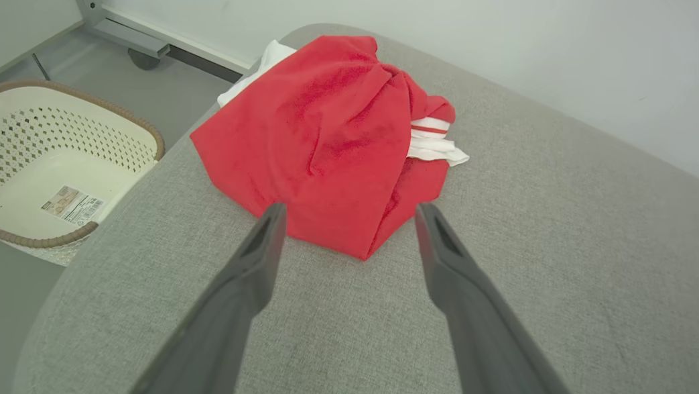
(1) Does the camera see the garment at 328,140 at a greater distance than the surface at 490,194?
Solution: no
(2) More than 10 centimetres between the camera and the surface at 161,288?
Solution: yes
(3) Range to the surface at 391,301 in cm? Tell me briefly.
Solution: It's 21.6 centimetres away.
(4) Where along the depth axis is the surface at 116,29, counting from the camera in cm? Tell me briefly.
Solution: Roughly 65.3 centimetres from the viewpoint.
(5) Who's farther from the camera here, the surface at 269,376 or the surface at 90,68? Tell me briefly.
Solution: I think the surface at 90,68.
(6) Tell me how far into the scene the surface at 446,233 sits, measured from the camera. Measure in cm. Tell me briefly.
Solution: Approximately 8.7 centimetres.
